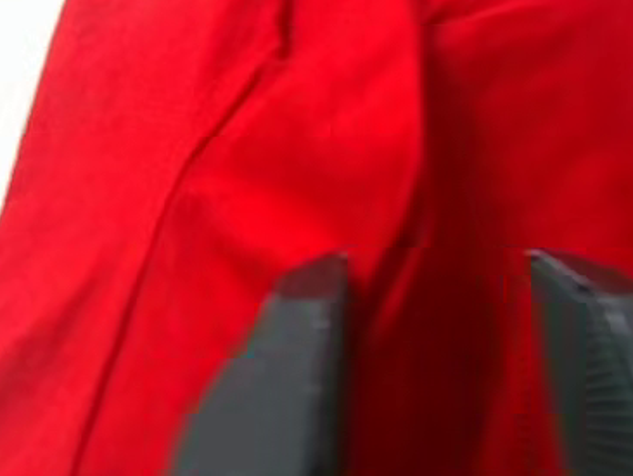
Estimate how far from the lens pixel (230, 456) is. [cm]
Answer:
6.2
How far away does pixel (123, 49) sit from the point where this was shot? [cm]
Answer:
19.0
Tell me the distance from the viewpoint to pixel (54, 402). [cm]
Answer:
13.8
Depth order question: does pixel (4, 397) come after pixel (66, 151) going away from the camera?
Answer:
nope
Find the distance between pixel (89, 431) and the camera. [cm]
Answer:
13.0
What distance separates pixel (230, 456) from pixel (308, 293)? [cm]
Answer:
2.4
Can you tell how far pixel (308, 293) is from the camera? [cm]
Answer:
8.0
how far is pixel (123, 49) from pixel (54, 402) in real life
[cm]
Answer:
9.9
